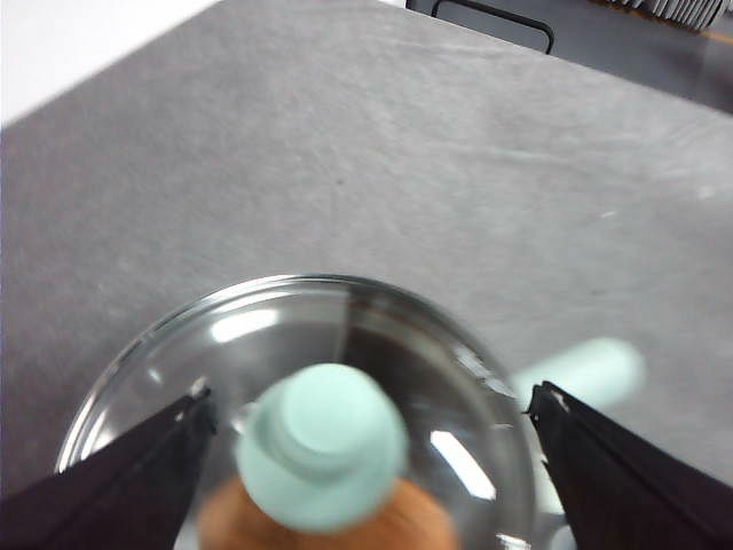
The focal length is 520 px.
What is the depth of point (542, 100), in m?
0.615
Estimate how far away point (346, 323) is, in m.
0.215
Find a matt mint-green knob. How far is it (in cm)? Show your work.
Pixel: (324, 446)
Edges: (253, 501), (388, 400)
Apparent size = sqrt((388 - 253)^2 + (501 - 400)^2) = 169 px
Real size: about 4.7 cm
Depth = focal length * real size / apparent size = 520 * 4.7 / 169 = 14.5 cm
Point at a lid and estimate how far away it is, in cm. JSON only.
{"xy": [301, 401], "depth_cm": 13.9}
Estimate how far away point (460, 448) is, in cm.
18.9
